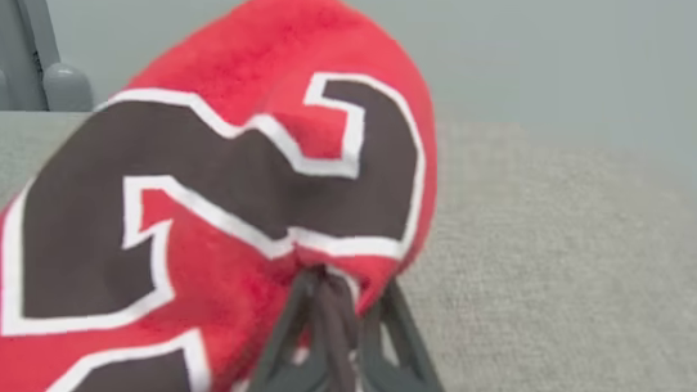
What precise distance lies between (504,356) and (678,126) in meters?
0.531

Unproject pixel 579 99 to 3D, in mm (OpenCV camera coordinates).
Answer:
(225, -93, 618)

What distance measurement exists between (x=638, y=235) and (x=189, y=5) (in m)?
0.424

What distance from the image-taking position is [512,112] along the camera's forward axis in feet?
2.049

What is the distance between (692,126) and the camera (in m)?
0.639

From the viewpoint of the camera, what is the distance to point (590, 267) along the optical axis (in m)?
0.248

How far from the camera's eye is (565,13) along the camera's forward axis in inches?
22.29

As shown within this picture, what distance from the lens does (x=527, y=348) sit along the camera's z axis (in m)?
0.210

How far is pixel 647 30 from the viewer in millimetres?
577

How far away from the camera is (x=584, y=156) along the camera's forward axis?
1.071 ft

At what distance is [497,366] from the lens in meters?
0.202

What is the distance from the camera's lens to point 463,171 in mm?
298

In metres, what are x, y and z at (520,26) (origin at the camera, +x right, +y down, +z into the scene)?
(0.153, -0.151, 0.573)

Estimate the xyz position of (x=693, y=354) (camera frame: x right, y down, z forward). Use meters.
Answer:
(0.124, 0.056, 0.218)
